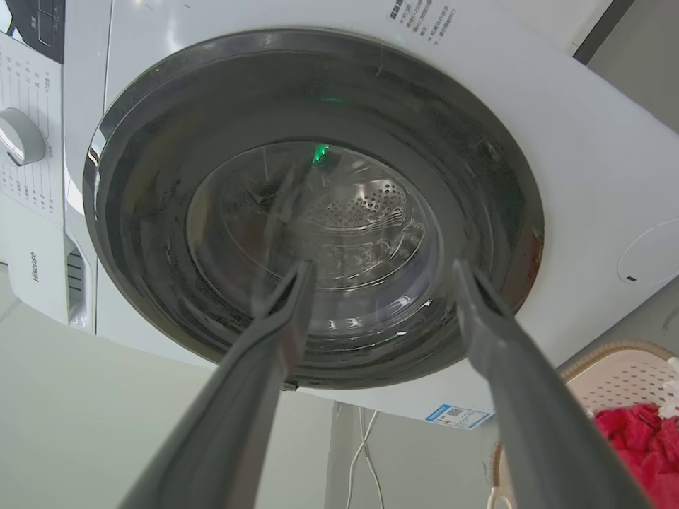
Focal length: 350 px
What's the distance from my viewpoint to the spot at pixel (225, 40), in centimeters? The camera is 29.4 centimeters from the spot at pixel (225, 40).
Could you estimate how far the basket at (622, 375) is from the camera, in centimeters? I'd estimate 38.5 centimeters.
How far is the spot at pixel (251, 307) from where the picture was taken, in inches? It's roughly 20.4 inches from the lens.
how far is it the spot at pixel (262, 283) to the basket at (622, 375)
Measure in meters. Best guess: 0.482 meters.
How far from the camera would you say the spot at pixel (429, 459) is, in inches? 34.3 inches from the camera.
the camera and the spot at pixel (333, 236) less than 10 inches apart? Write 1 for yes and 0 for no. 0
